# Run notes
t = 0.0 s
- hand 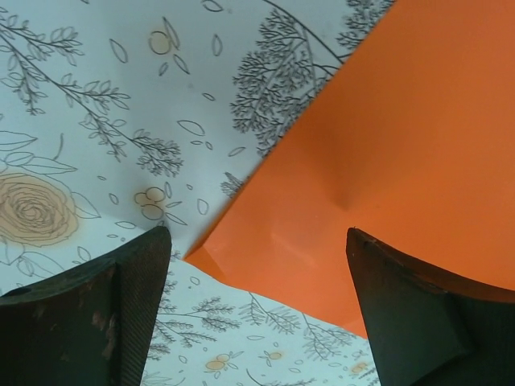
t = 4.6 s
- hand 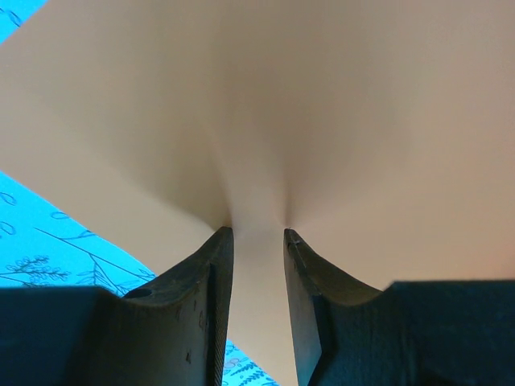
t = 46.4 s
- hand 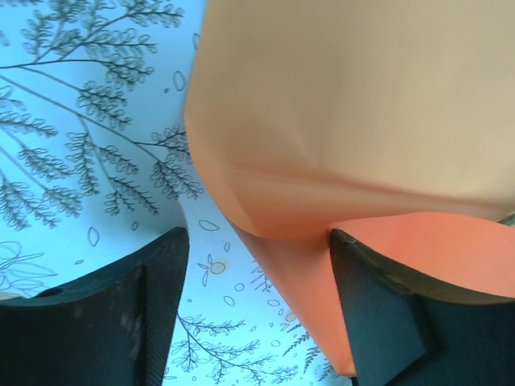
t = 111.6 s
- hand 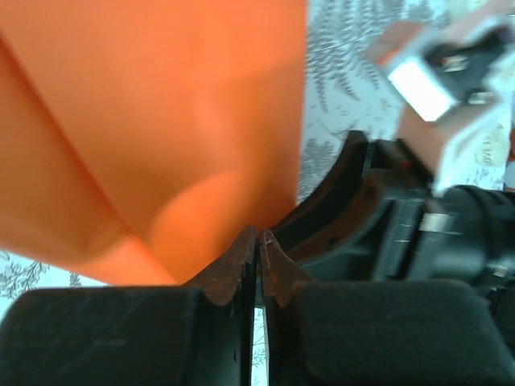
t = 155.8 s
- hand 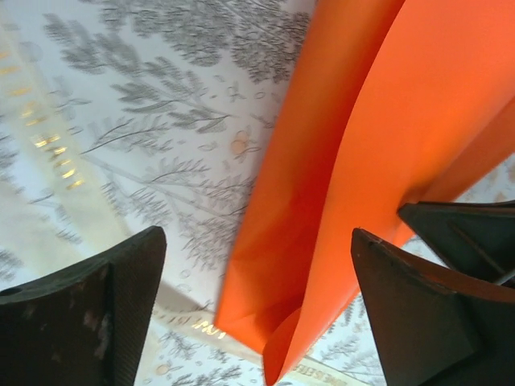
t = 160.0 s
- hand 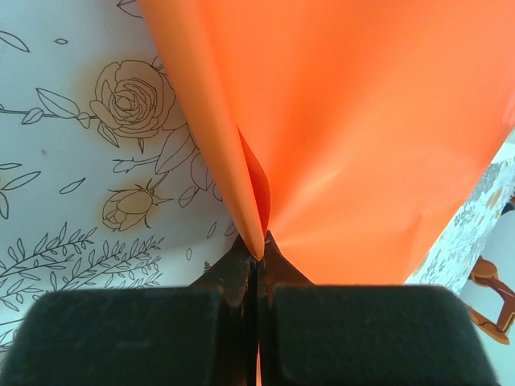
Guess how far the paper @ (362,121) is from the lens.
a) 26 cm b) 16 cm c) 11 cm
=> b)
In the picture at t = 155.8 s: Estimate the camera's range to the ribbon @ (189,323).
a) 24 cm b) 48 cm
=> a)
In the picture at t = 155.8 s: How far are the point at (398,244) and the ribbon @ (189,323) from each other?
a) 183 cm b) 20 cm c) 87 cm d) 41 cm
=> b)
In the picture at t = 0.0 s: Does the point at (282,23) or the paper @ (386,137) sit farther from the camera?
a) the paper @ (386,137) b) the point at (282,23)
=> a)
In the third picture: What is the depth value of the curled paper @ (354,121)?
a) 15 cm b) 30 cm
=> a)
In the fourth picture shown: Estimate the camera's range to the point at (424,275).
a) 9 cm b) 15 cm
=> b)
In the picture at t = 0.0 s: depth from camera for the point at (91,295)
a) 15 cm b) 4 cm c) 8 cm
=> c)
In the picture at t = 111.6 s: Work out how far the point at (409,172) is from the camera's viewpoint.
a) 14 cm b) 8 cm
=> a)
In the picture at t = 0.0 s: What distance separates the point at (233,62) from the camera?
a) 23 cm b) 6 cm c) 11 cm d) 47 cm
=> c)
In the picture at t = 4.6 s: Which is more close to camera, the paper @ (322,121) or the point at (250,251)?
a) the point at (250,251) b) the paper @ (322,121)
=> b)
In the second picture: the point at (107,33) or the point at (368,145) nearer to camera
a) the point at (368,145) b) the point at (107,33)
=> b)
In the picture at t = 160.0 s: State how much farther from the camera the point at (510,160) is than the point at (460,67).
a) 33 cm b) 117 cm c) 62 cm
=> a)
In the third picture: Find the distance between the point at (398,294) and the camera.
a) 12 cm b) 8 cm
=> b)
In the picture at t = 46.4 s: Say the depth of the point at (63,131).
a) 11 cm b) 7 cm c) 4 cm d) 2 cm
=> a)
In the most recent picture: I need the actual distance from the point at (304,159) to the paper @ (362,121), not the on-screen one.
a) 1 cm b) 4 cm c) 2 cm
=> b)
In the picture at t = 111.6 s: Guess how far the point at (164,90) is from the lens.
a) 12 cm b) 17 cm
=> b)
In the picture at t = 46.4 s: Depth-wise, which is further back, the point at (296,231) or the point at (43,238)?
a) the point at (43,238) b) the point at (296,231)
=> b)
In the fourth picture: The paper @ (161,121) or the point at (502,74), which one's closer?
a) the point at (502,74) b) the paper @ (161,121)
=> a)
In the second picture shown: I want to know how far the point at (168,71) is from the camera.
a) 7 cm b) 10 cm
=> b)
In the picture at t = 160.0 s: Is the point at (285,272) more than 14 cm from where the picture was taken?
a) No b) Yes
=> a)
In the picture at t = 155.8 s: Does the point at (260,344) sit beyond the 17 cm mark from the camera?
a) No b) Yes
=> b)
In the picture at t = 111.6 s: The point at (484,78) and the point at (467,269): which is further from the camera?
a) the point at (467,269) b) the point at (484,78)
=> a)
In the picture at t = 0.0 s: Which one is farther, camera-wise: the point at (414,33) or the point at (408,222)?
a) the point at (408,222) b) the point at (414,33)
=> a)
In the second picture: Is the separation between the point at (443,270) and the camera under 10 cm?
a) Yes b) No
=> b)
